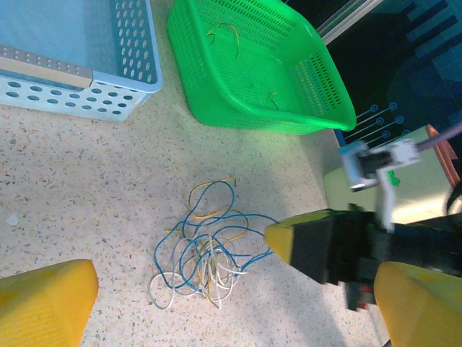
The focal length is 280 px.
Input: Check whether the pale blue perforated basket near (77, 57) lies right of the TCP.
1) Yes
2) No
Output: 2
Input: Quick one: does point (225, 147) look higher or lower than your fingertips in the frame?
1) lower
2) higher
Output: 2
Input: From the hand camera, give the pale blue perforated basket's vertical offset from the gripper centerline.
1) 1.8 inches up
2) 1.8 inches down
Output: 1
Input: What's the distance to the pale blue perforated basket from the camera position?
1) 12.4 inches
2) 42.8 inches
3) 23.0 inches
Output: 1
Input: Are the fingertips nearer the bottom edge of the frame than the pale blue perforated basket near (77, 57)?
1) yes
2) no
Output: 1
